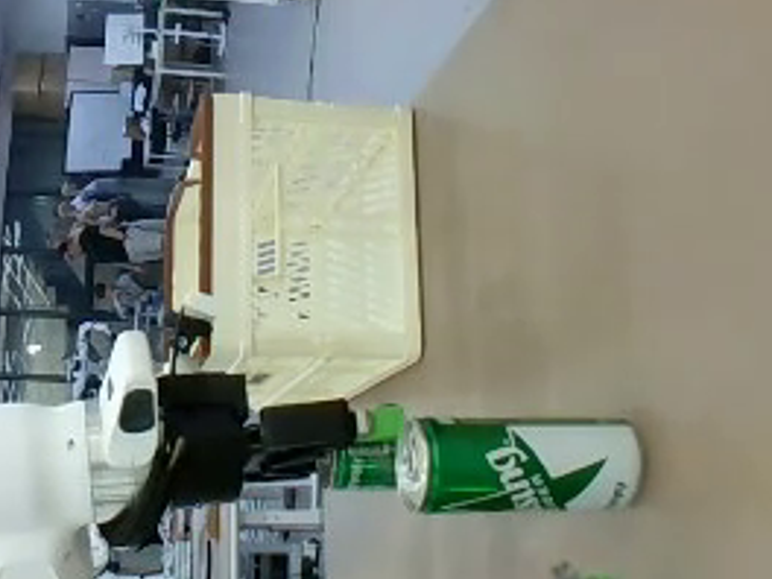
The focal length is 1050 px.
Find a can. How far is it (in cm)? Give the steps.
Location: (513, 466)
Opposite edges: (517, 422), (517, 510)
Size in the image = 510 - 422 = 88 px
Real size: about 4.9 cm
Depth = focal length * real size / size in the image = 1050 * 4.9 / 88 = 58.5 cm
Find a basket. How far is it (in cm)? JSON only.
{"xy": [302, 241], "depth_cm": 95.2}
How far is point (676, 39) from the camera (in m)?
0.55
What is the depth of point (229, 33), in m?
4.81
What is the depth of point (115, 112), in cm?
479.9
